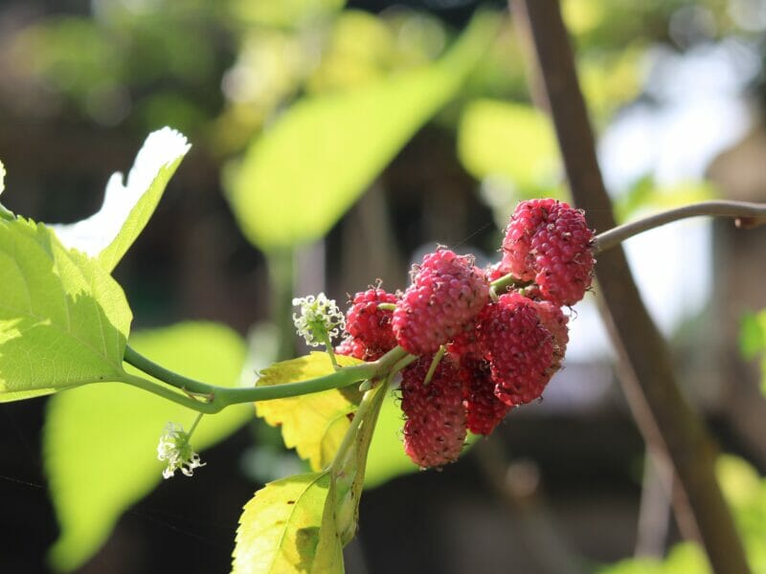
1. From this vantage point, how far off is the white flower at [177, 452]? Roughly is fine.
~0.26 m
2. So how far away from us is the mulberry cluster at [478, 327] in this picture? Roughly is fine.
~0.26 m
3. How far is the unripe mulberry at [433, 413] from the green stem at [253, 392]? Roughly is fine.
~0.04 m
4. Distance of the mulberry cluster at [478, 327] relative to the white flower at [177, 452]? Roughly is fine.
~0.06 m
5. The spot at pixel [689, 431] or the spot at pixel [32, 277], which one's closer?
The spot at pixel [32, 277]
